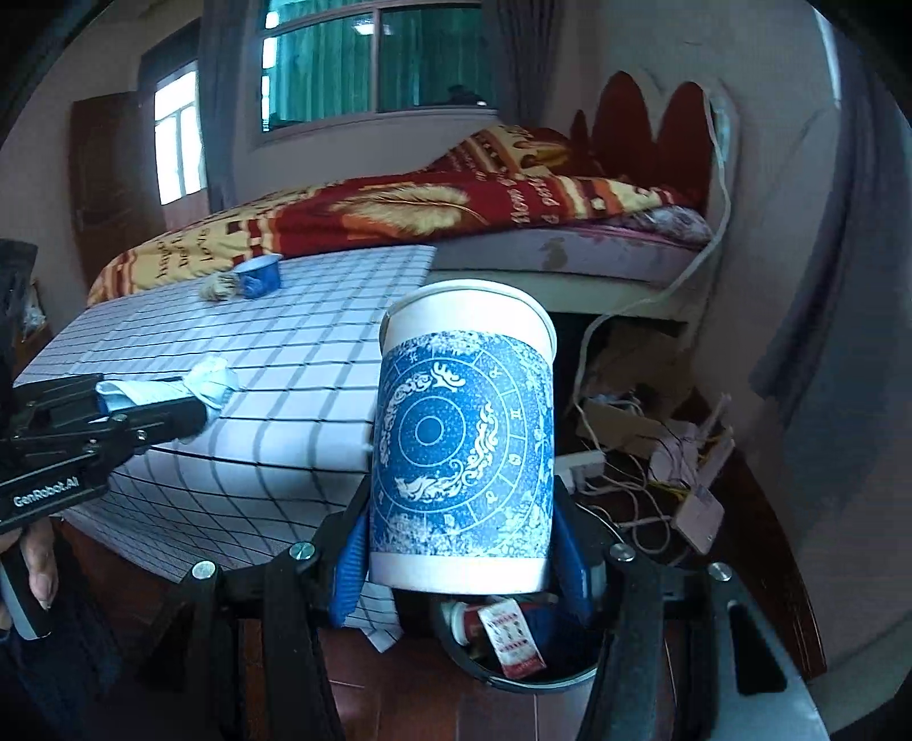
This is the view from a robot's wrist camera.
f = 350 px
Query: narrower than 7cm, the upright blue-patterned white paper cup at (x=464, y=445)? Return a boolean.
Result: true
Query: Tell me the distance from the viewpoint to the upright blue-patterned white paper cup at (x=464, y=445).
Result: about 83mm
